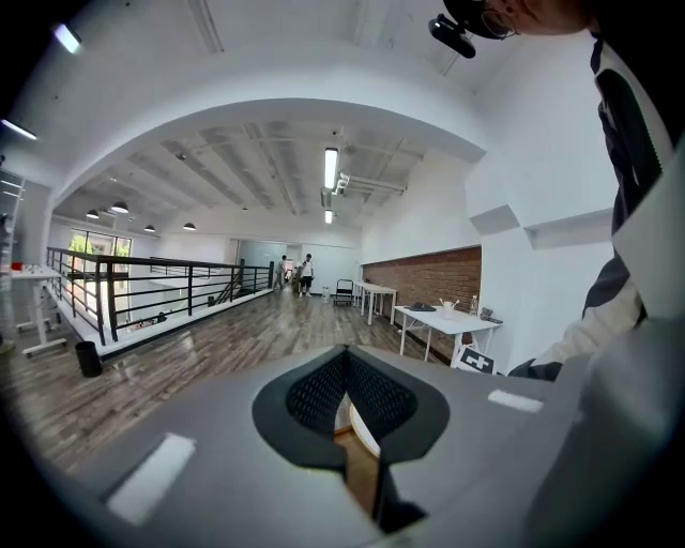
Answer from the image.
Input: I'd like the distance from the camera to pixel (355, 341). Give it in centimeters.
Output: 237 centimeters.
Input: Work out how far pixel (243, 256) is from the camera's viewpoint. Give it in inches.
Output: Around 205 inches.
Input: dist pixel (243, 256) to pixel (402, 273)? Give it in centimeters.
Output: 524 centimeters or so.
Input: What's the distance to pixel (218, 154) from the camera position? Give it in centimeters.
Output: About 248 centimeters.
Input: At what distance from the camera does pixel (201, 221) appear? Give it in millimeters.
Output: Around 4711 millimeters.
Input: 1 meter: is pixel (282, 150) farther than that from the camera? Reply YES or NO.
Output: YES
